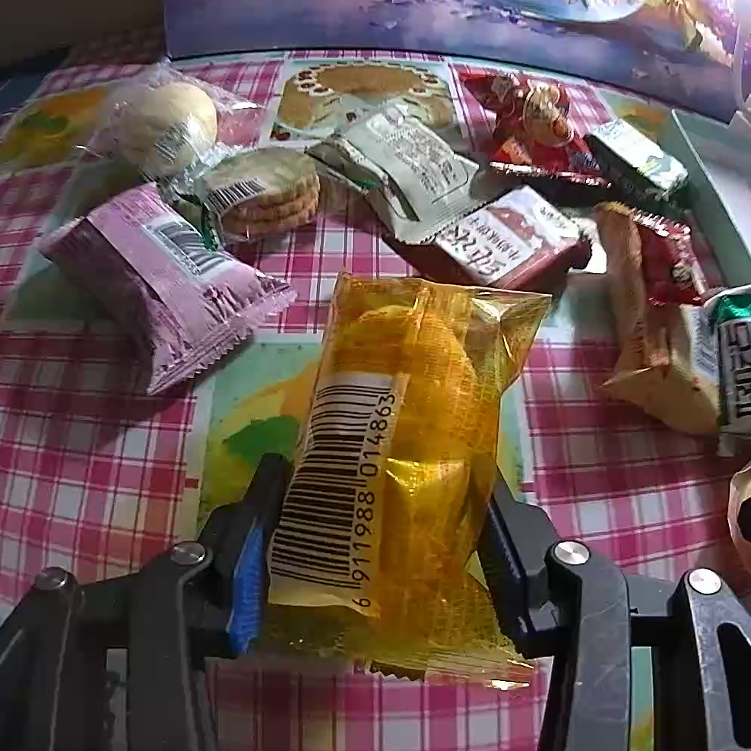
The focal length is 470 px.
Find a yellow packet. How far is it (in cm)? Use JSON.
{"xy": [390, 487], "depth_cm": 9.4}
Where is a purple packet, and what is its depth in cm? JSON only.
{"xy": [187, 302], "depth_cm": 15.3}
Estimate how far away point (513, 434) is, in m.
0.16
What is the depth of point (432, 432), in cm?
9.9
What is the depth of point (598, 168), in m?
0.23
